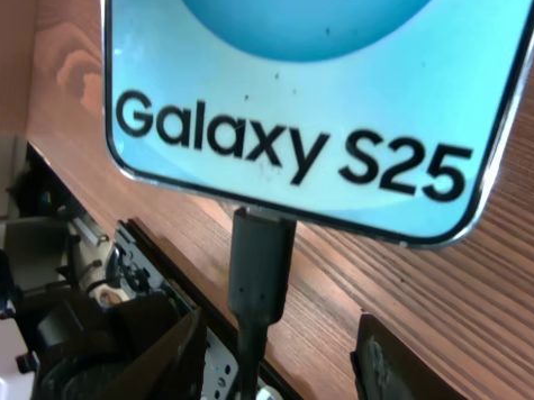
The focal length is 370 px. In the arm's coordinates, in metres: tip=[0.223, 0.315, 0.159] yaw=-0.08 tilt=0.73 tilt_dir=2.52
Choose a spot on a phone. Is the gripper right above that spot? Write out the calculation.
Phone: pixel (316, 108)
Where the gripper would land: (281, 330)
Gap right in the image: about 0.025 m
Gap up in the image: about 0.052 m
Image right, in the arm's axes = (cos(yaw), sin(yaw)) = (cos(-0.08), sin(-0.08)) = (0.997, -0.080)
Image up, in the arm's axes = (-sin(yaw), cos(yaw)) = (0.080, 0.997)
Move = gap right * image right + gap up * image up = 0.025 * (0.997, -0.080) + 0.052 * (0.080, 0.997) = (0.029, 0.050) m
New position = tip + move = (0.223, 0.315) + (0.029, 0.050) = (0.252, 0.365) m
Distance to move = sqrt(0.029^2 + 0.050^2) = 0.058 m
Lined up (within 0.02 m)? 0.058 >= 0.02, so no
